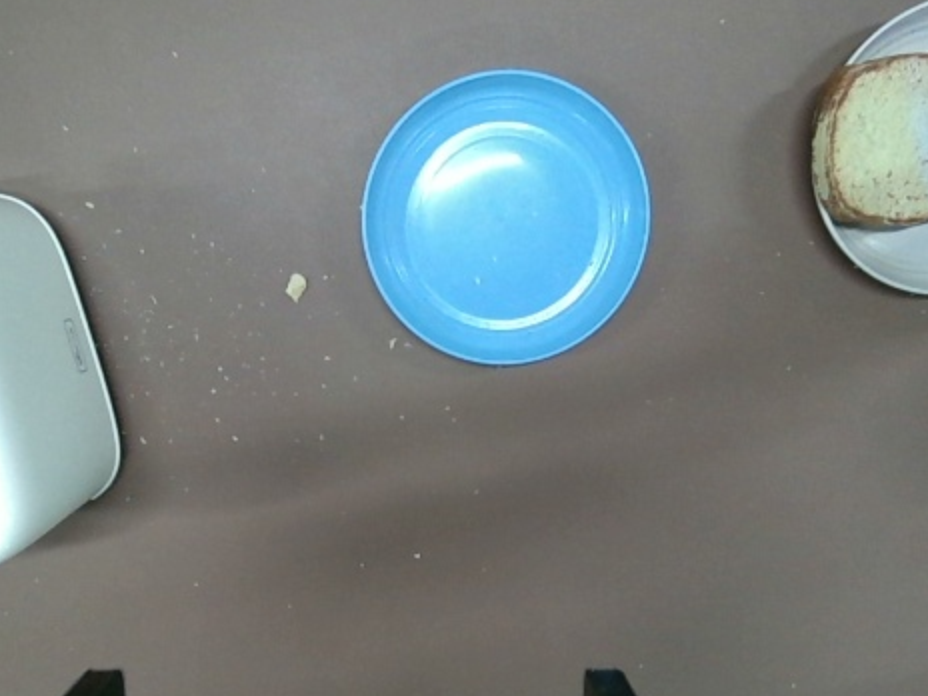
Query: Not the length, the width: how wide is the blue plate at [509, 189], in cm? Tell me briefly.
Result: Close to 19.8 cm.
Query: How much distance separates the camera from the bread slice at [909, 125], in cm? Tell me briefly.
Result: Close to 51.1 cm.
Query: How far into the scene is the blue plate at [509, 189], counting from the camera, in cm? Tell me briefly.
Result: Somewhere near 54.4 cm.
